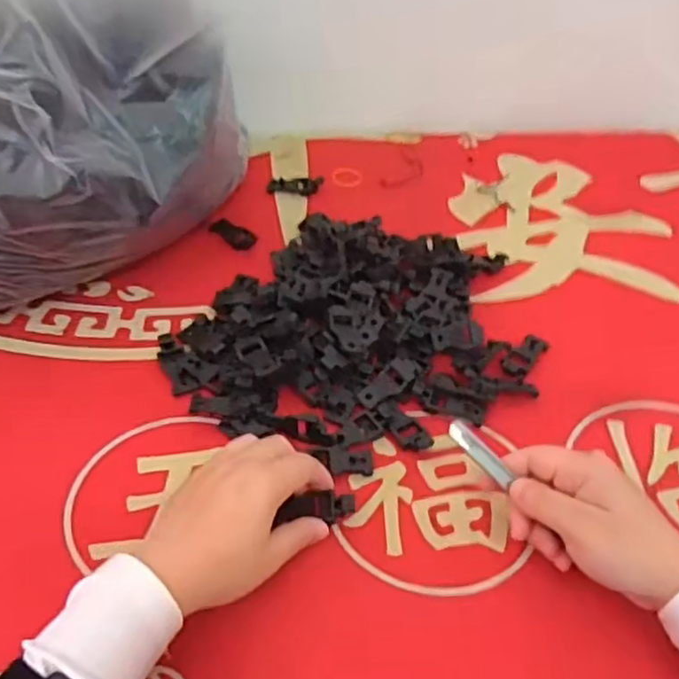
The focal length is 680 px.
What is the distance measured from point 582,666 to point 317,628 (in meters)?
0.148

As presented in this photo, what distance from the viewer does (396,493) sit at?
446mm

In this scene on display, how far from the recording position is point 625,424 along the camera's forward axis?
1.623 ft

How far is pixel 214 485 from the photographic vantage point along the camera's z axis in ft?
1.206

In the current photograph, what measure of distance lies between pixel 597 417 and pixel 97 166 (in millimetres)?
400

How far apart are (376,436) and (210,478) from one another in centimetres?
14.2

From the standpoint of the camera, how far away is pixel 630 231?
66.8 cm

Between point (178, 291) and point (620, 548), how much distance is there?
39.8 cm

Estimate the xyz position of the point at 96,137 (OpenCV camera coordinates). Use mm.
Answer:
(-170, -137, 490)

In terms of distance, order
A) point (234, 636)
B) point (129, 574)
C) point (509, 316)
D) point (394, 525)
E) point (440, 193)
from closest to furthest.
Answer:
point (129, 574), point (234, 636), point (394, 525), point (509, 316), point (440, 193)

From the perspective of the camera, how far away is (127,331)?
551mm

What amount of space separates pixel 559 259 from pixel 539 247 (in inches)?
0.91

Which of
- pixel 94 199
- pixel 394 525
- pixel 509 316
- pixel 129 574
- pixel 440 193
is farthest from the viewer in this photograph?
pixel 440 193

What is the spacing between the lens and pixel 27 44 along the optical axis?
0.423 metres

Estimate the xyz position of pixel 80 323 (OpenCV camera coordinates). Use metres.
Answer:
(-0.212, -0.010, 0.555)

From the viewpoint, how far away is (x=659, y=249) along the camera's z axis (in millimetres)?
653

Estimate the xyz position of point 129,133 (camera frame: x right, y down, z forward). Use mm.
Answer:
(-153, -146, 514)

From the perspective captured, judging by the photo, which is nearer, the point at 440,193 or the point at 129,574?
the point at 129,574

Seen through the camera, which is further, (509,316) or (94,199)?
(509,316)

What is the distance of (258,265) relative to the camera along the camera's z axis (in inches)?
23.77

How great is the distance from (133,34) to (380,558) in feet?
1.248

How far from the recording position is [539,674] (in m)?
0.356

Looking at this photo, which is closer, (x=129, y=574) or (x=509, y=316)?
(x=129, y=574)
